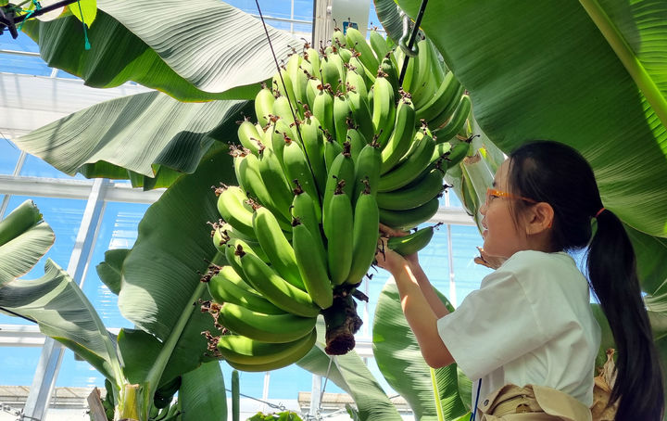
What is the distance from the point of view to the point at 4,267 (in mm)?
2406

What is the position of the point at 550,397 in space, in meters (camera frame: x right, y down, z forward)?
(0.32, 0.28, 0.84)

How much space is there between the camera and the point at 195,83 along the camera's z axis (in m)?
1.79

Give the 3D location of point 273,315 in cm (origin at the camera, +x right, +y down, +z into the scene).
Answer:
(-12, 21, 115)

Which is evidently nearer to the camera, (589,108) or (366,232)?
(366,232)

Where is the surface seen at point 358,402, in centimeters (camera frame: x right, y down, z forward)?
(12, 93, 275)

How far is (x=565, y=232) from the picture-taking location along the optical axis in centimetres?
111

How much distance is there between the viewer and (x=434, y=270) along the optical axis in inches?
328

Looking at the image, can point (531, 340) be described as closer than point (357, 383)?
Yes

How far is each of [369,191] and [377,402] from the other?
6.23 feet

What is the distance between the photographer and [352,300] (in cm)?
115

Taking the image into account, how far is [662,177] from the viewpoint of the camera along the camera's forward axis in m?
1.57

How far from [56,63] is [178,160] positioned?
0.63 metres

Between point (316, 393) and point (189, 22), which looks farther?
point (316, 393)

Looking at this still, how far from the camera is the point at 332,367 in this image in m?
2.88

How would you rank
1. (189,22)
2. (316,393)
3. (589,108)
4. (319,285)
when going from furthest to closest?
(316,393)
(189,22)
(589,108)
(319,285)

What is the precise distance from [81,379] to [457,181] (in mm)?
6093

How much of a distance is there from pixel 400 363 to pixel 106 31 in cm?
186

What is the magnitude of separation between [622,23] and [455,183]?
34.3 inches

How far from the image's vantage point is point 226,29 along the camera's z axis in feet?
6.93

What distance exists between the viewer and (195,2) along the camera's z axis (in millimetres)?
2166

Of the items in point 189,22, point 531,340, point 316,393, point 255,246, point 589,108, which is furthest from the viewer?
point 316,393

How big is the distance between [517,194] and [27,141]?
207 centimetres
